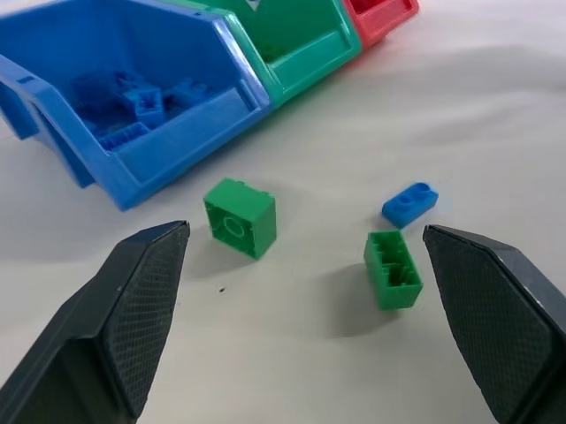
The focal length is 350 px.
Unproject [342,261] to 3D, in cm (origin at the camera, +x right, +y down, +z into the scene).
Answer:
(3.1, 2.5, 18.0)

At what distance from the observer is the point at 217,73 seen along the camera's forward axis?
245mm

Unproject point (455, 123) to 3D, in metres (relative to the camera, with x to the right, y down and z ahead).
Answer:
(0.132, -0.070, 0.265)

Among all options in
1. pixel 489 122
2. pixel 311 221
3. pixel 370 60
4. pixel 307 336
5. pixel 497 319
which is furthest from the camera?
pixel 370 60

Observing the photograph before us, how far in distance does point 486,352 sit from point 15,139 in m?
0.340

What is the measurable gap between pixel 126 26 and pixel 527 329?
32.4 centimetres

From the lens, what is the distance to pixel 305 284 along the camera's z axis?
17.2cm

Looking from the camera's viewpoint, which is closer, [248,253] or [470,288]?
[470,288]

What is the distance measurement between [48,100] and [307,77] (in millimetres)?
175

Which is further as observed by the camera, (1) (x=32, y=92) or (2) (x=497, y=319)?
(1) (x=32, y=92)

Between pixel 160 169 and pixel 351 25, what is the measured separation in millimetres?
221

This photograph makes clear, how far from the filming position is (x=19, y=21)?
0.236 m

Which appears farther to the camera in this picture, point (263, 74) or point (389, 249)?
point (263, 74)

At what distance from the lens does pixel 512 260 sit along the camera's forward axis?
72 mm

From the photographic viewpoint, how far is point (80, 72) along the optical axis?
27.1 cm

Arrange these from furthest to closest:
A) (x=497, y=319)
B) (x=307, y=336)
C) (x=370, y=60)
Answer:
(x=370, y=60) > (x=307, y=336) > (x=497, y=319)

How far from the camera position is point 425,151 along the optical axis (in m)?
0.242

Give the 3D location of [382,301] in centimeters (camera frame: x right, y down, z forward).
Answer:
(4.5, 4.0, 15.7)

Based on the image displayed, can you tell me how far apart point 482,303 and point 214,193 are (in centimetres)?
13.7

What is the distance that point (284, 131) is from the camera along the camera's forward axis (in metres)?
0.268

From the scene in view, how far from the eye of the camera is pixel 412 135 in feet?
0.843

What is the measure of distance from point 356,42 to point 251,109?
0.139 meters

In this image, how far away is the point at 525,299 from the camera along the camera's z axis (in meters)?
0.064
